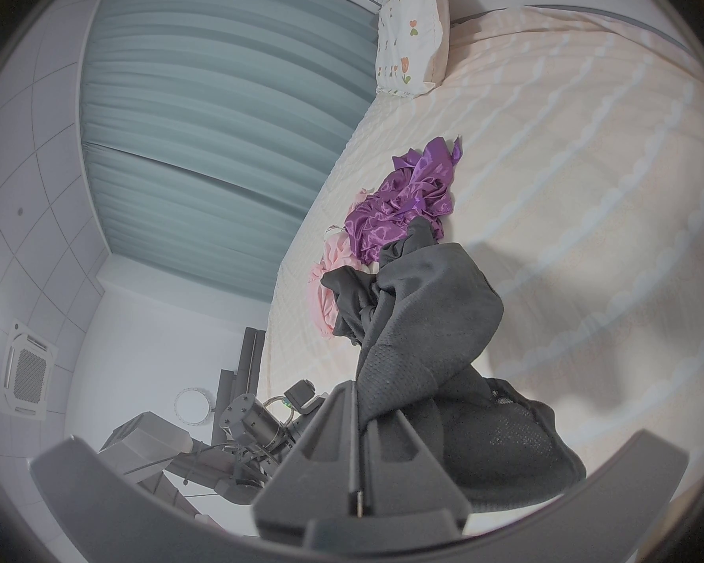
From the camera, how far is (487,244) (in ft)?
0.713

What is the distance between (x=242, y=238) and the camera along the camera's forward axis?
1.995m

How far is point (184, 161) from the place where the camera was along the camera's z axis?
1.236m

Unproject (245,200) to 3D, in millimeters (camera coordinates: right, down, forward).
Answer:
(-952, -721, 1626)

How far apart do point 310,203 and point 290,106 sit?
31.59 inches

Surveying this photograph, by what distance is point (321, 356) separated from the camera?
54.2 centimetres

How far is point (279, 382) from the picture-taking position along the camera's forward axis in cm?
84.8

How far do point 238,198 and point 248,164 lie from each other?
352mm

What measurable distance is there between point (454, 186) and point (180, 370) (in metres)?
3.350

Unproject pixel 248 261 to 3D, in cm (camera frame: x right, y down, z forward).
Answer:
(-124.9, -23.1, 229.1)

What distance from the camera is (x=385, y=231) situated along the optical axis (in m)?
0.356

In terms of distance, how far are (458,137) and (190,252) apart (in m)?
2.784

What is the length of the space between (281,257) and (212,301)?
1301mm

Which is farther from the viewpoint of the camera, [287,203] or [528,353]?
[287,203]

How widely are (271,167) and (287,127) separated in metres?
0.351

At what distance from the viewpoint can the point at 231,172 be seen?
140.1 cm

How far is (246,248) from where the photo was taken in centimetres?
211.0

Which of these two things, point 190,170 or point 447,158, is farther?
point 190,170

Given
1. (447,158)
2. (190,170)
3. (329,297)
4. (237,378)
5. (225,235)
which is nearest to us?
(447,158)

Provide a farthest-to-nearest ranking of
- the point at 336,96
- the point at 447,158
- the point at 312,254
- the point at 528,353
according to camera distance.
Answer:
the point at 336,96, the point at 312,254, the point at 447,158, the point at 528,353

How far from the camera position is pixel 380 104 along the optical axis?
729 mm

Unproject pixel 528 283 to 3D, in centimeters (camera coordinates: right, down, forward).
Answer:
(17.6, 0.3, 16.4)

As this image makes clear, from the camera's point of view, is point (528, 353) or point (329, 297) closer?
point (528, 353)
